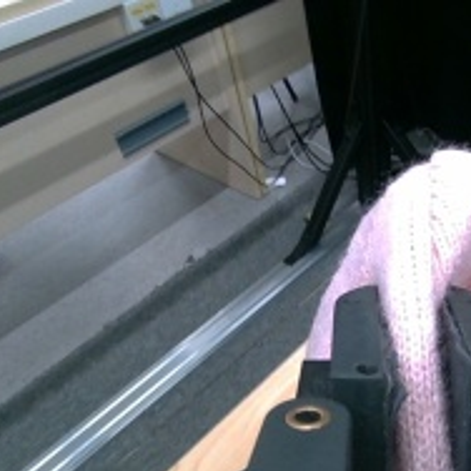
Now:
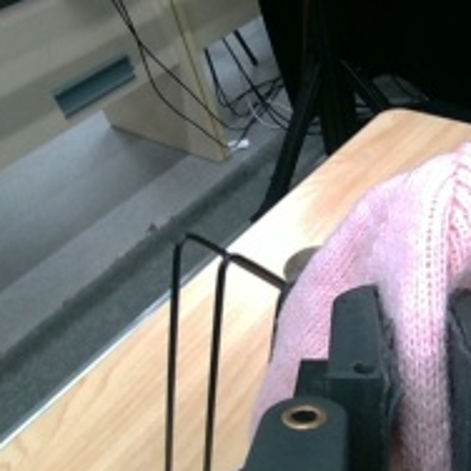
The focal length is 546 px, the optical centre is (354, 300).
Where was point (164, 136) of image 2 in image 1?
[206, 168]
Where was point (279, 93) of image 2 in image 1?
[316, 133]
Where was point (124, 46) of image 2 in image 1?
[182, 93]
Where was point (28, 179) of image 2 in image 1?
[75, 198]
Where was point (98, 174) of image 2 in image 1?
[141, 199]
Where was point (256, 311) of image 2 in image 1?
hidden
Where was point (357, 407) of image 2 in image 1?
on the gripper
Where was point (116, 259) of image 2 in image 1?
[155, 287]
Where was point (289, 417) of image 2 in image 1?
on the gripper
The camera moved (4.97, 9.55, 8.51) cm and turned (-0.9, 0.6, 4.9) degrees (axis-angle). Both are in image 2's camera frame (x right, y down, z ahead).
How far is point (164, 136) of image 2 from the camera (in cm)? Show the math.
Match in image 1: (206, 168)
Lens distortion: small
Without the rotation = (206, 168) rotated by (0.9, -0.6, -4.9) degrees = (188, 172)
Parallax in y = 172 - 136 = 36 px
Pixels from centre = 172 - 300 = -128 px
Depth = (focal length * move down - pixels from centre * move ahead) / parallax = (546 * 9.55 - (-128) * 8.51) / 36 = (5214.3 - (-1089.28)) / 36 = 6303.58 / 36 = 175.1 cm
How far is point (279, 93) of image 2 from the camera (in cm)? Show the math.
Match in image 1: (316, 133)
Lens distortion: small
Without the rotation = (316, 133) rotated by (0.9, -0.6, -4.9) degrees = (295, 128)
Parallax in y = 128 - 93 = 35 px
Pixels from centre = 128 - 300 = -172 px
Depth = (focal length * move down - pixels from centre * move ahead) / parallax = (546 * 9.55 - (-172) * 8.51) / 35 = (5214.3 - (-1463.72)) / 35 = 6678.02 / 35 = 190.8 cm
